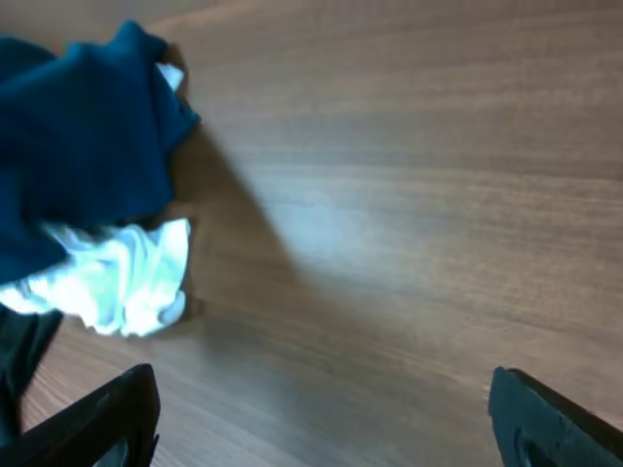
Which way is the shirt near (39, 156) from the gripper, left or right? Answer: left
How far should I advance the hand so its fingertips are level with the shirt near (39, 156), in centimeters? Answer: about 28.0 cm
